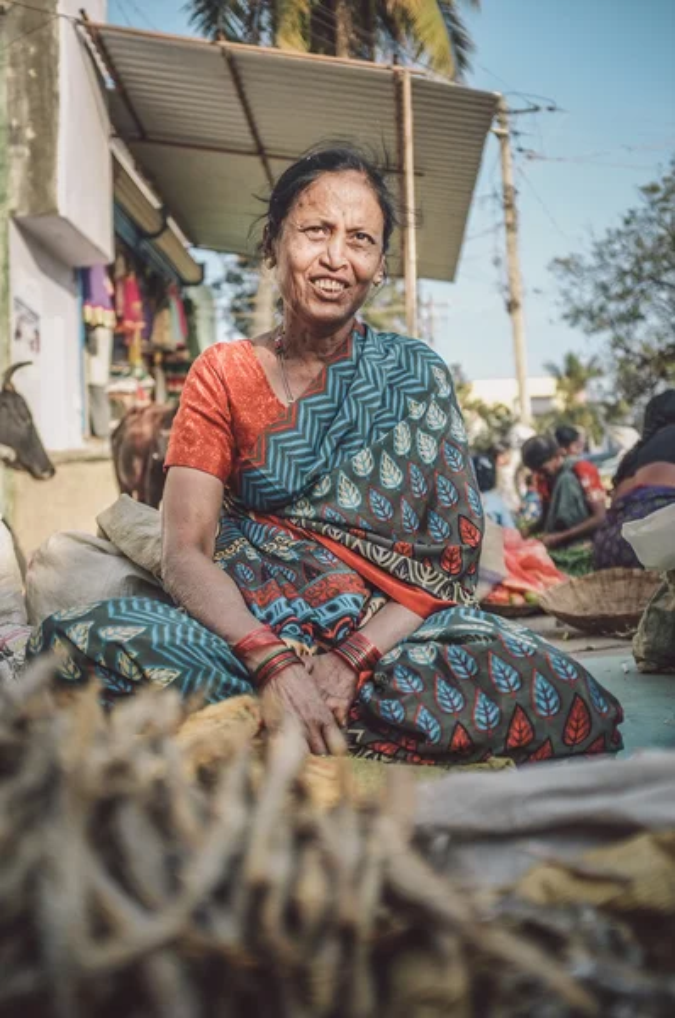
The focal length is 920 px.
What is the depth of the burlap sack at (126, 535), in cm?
286.8
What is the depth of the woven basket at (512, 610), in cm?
560.7
